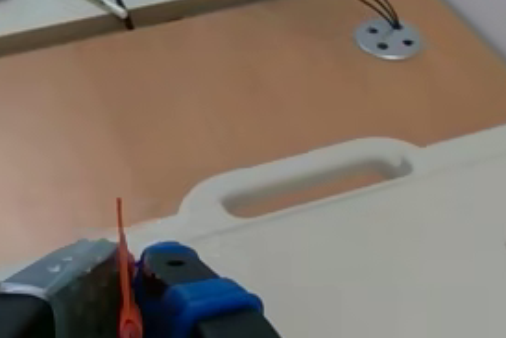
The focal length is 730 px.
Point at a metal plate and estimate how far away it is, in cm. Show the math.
Location: (385, 43)
Edge pixels: (355, 37), (421, 43)
Span in the image = √((421 - 355)² + (43 - 37)²) = 66 px
Real span ≈ 7.3 cm
Distance from the camera = focal length × real span / span in the image = 730 × 7.3 / 66 = 80.7 cm
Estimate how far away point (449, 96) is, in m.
0.74
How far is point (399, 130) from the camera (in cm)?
71.2
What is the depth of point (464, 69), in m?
0.77
